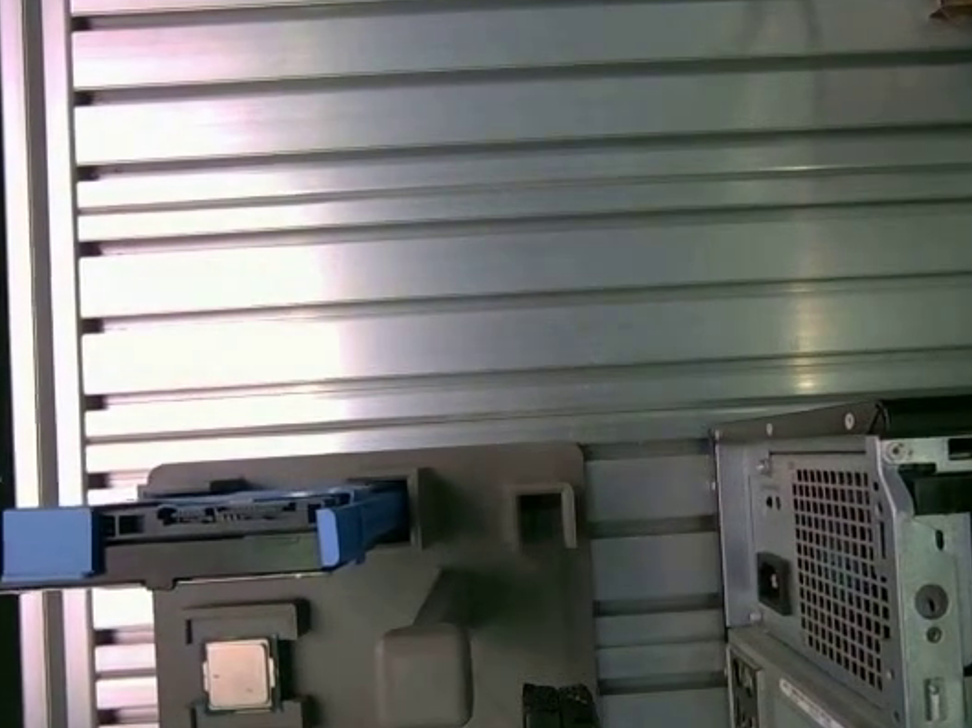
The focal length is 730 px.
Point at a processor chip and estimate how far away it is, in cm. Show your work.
Position in the image: (241, 666)
Opposite edges: (237, 641), (241, 711)
Apparent size = sqrt((241 - 237)^2 + (711 - 641)^2) = 70 px
True size: about 3.3 cm
Distance = focal length * true size / apparent size = 730 * 3.3 / 70 = 34.4 cm
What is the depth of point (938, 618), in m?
0.20
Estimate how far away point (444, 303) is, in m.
0.37
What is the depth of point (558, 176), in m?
0.37
